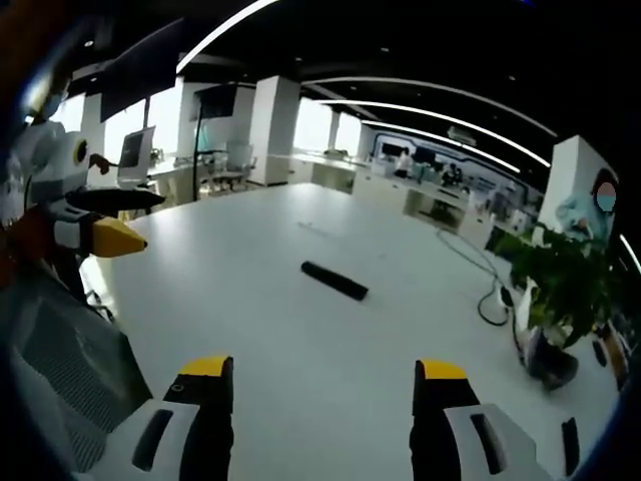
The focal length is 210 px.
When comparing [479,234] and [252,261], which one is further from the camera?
[479,234]

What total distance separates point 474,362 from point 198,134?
7.405ft

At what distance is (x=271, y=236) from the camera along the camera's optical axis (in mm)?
577

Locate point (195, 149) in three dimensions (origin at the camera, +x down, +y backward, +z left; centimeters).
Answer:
(-97.8, -149.0, 113.7)

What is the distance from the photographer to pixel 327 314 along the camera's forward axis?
14.13 inches

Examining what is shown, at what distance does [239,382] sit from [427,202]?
4.323 m

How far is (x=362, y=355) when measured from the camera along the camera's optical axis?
0.290 m

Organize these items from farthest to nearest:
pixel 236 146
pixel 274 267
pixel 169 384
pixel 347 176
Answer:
pixel 347 176 → pixel 236 146 → pixel 274 267 → pixel 169 384

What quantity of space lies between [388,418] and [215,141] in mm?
4447

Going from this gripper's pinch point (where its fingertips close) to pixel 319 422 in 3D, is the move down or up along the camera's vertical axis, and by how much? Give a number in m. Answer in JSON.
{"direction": "down", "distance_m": 0.137}

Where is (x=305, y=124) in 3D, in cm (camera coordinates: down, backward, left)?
(-312.1, -426.0, 36.2)

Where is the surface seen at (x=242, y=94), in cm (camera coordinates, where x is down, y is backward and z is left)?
(-335.7, -317.8, 161.4)

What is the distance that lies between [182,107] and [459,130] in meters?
6.069

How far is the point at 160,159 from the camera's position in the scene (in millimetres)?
2184

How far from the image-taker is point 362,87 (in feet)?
11.039

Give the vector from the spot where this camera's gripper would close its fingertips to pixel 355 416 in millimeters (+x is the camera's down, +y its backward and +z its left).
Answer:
(138, -76, -30)

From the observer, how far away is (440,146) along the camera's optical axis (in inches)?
174.85

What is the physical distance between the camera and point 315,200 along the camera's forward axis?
37.77 inches

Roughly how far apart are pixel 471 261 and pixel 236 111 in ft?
14.957

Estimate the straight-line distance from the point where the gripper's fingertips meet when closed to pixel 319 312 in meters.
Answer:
0.236

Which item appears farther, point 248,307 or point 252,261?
point 252,261

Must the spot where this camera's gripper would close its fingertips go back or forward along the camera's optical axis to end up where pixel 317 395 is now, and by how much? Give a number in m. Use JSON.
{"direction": "forward", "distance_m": 0.098}

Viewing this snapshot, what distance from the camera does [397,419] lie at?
0.655ft

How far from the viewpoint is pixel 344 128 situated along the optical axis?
5020 mm

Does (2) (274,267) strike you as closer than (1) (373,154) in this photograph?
Yes

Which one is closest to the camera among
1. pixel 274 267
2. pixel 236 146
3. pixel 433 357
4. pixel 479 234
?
pixel 433 357

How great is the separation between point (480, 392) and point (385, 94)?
200.33 inches
